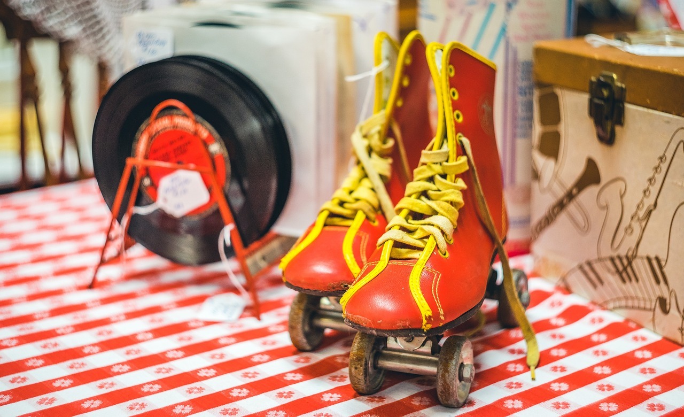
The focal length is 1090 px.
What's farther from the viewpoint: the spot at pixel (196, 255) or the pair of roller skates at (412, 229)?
I think the spot at pixel (196, 255).

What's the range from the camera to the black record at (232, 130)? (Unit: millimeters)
The depth is 919 millimeters.

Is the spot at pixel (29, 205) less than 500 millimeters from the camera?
nope

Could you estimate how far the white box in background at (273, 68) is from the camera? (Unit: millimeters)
About 944 millimeters.

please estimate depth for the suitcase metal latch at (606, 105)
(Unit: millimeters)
I'd estimate 887 millimeters.

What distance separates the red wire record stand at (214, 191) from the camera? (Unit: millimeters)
919 millimeters from the camera.

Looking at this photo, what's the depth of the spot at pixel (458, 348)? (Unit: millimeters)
That's 762 millimeters.

